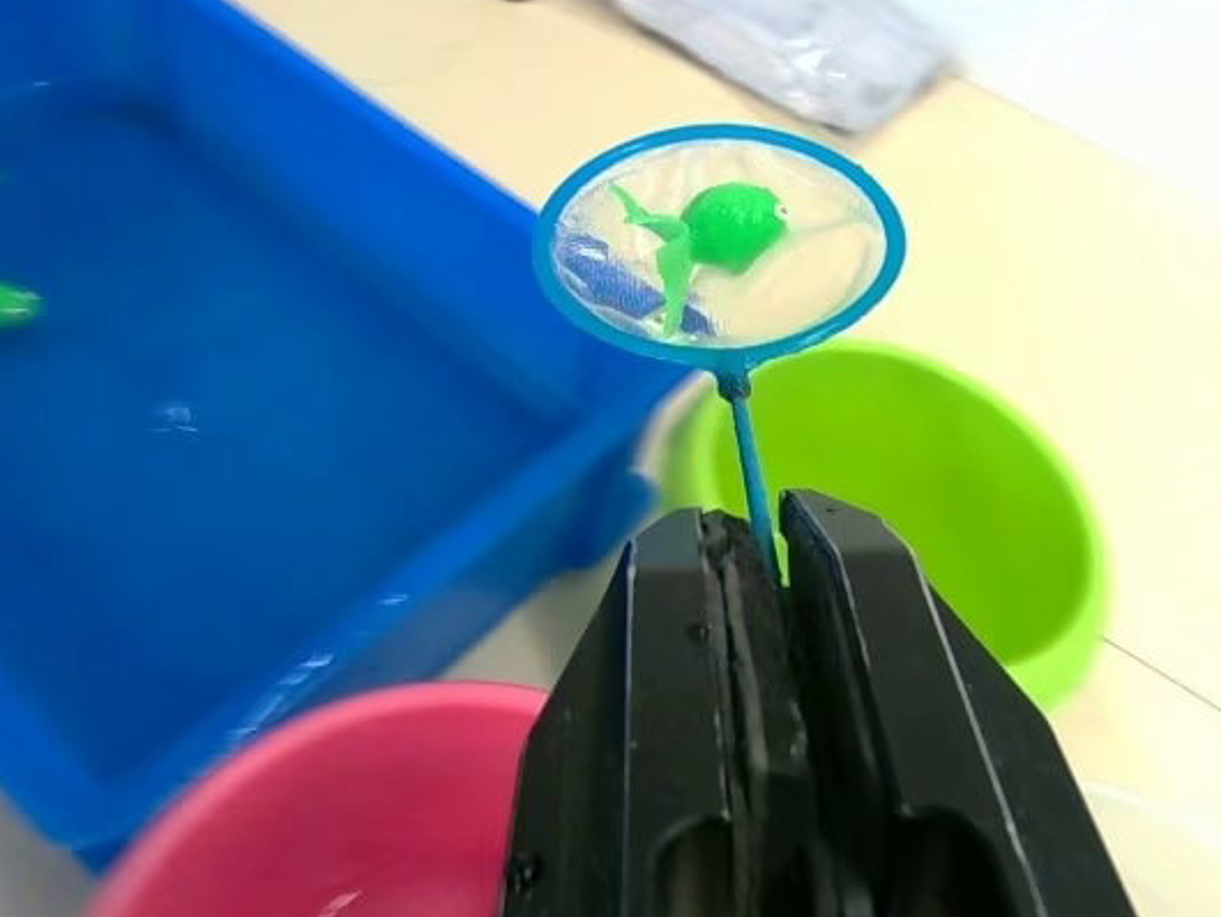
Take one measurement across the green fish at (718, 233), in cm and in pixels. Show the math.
Physical span ≈ 2.8 cm
Opposite edges: (657, 255), (783, 211)
Span in the image = sqrt((783 - 657)^2 + (255 - 211)^2) = 133 px
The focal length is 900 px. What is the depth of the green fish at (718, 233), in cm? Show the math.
Depth = focal length * physical span / span in the image = 900 * 2.8 / 133 = 18.9 cm
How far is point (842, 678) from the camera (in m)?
0.064
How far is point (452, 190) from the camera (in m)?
0.310
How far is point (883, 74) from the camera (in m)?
0.580
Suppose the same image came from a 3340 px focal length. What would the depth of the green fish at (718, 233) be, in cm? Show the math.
Depth = focal length * physical span / span in the image = 3340 * 2.8 / 133 = 70.3 cm
